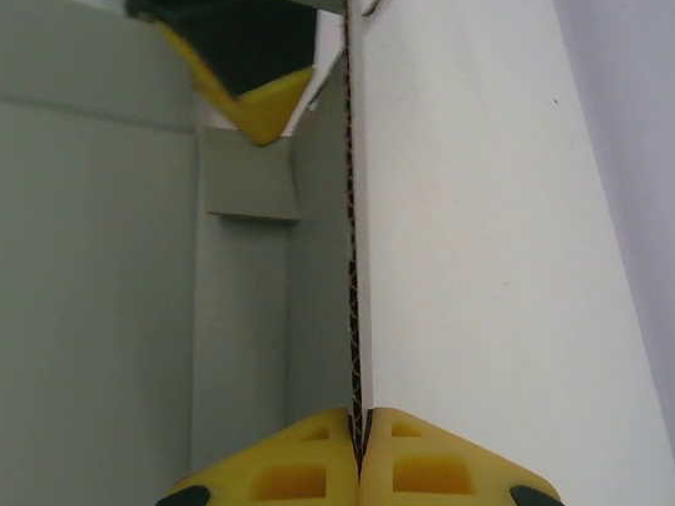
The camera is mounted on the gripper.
> When you look at this picture and think about how far things are from the camera, which would you say is nearer, the paper box located at (475, 262) or the point at (589, 73)?
It looks like the paper box located at (475, 262) is nearer.
> Which object has the greater depth, the point at (593, 81) or the point at (615, 455)?
The point at (593, 81) is deeper.
> which is deeper the point at (317, 473) or the point at (601, 156)
It's the point at (601, 156).
> is the point at (387, 270) further away than 0.2 meters from cam
Yes or no?
Yes
> Distance, the point at (615, 455) to the paper box located at (475, 262), in meters?
I'd say 0.232 meters.
> Let me know the depth of the point at (608, 127). In meters, please.
The point at (608, 127) sits about 0.483 meters away.
> What's the distance between the point at (608, 127) and the point at (387, 270), in meters?
Around 0.343 meters.
